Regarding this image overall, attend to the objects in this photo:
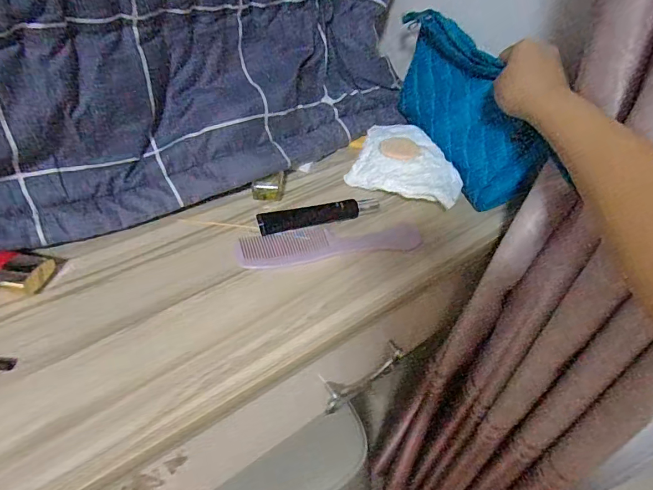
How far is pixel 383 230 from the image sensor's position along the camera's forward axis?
503mm

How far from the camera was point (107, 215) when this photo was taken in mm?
443

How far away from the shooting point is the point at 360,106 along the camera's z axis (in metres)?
0.63

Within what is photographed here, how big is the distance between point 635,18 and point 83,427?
20.44 inches

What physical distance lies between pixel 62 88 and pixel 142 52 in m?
0.08

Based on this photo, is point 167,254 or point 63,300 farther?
point 167,254

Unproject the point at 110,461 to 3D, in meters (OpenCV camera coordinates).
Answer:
(-0.150, 0.150, 0.294)

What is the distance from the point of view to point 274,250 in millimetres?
457

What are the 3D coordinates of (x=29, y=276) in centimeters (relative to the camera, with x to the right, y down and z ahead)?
(-27.0, 2.9, 38.5)

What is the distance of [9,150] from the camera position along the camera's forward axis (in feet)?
1.24

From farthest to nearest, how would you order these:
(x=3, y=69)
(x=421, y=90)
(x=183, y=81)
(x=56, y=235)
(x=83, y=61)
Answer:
(x=421, y=90)
(x=183, y=81)
(x=56, y=235)
(x=83, y=61)
(x=3, y=69)

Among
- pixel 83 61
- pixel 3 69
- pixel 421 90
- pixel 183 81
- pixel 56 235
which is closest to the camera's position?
pixel 3 69

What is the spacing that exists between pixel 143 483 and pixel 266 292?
18.0 cm

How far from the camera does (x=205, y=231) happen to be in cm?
47.6

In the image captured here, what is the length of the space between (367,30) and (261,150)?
25.4 centimetres

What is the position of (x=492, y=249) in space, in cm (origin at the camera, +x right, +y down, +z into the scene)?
(19.1, 0.5, 48.8)

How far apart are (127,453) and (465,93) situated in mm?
518

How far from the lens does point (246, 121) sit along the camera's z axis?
513mm

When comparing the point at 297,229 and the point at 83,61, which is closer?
the point at 83,61

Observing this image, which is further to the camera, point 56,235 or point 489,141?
point 489,141

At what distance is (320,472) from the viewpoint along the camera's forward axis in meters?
0.65

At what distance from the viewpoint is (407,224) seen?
1.689 feet

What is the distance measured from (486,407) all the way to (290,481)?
30.3 cm
